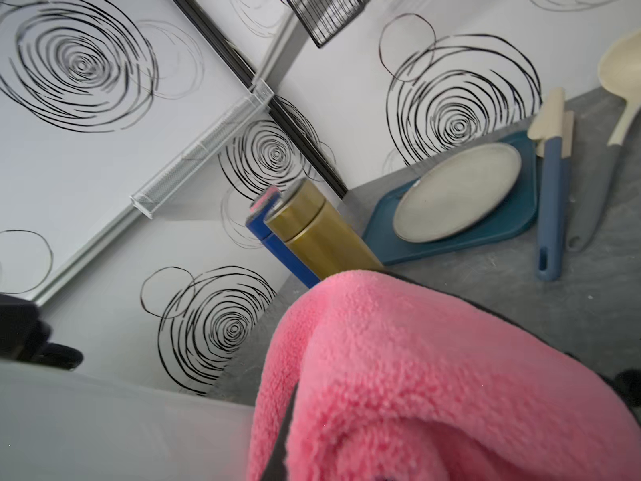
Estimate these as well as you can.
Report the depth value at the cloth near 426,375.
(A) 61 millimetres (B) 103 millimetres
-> A
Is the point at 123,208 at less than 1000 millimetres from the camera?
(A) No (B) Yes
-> B
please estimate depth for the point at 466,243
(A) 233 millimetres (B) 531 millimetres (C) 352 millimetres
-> C
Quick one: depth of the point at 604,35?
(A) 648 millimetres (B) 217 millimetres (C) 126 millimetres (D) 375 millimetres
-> D
